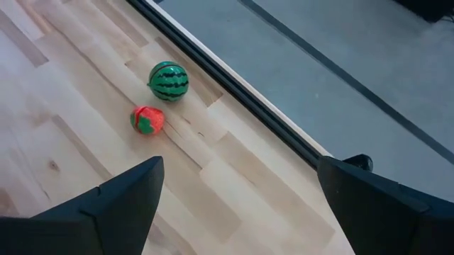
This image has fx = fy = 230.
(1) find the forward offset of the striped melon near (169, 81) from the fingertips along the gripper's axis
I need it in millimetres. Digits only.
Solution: 253
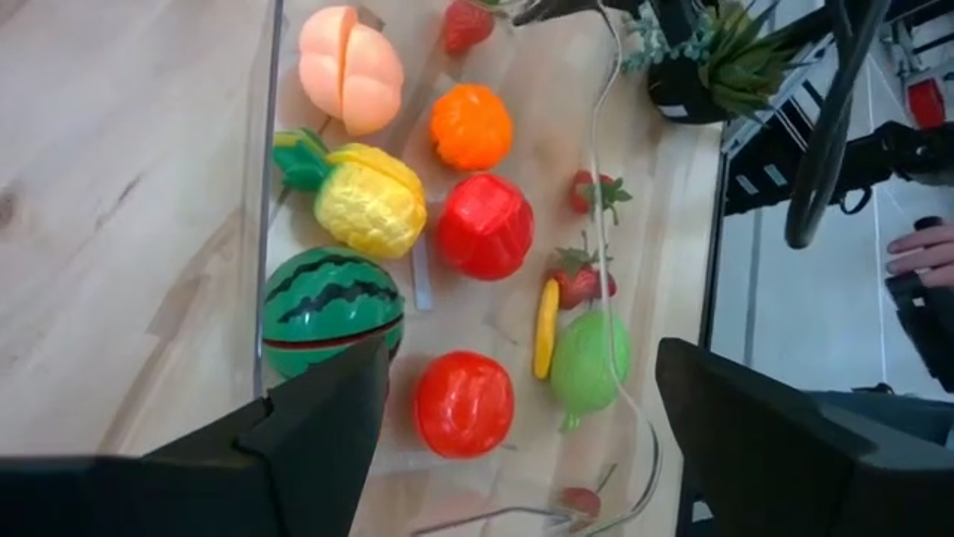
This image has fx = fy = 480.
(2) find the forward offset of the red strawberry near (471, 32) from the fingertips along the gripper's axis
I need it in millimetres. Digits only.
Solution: 252
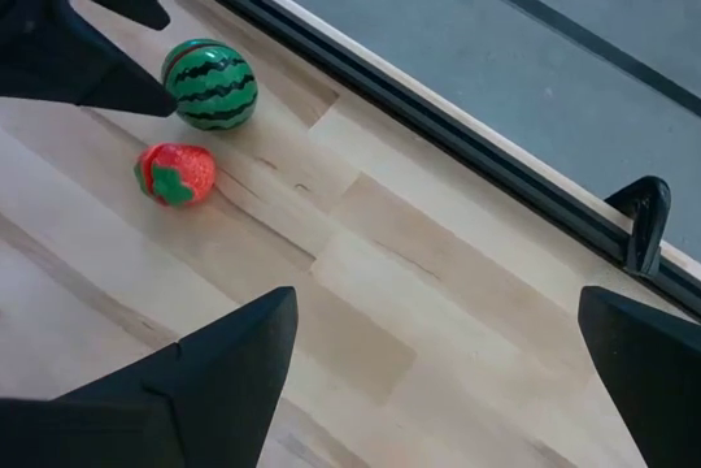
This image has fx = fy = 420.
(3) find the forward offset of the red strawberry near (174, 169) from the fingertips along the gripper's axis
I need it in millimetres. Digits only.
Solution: 175
